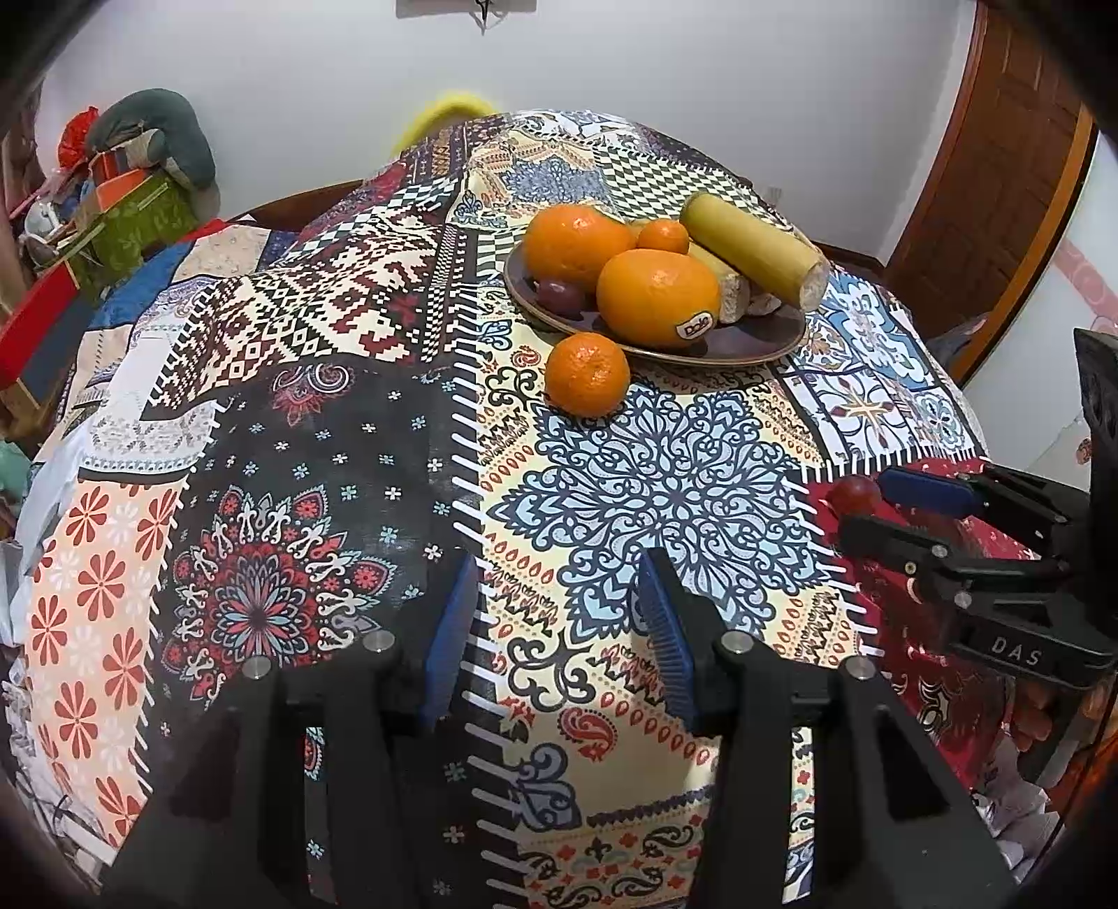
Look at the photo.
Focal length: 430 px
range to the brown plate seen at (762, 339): 229 millimeters.
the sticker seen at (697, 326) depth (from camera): 187 millimeters.
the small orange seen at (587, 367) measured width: 36 millimeters.
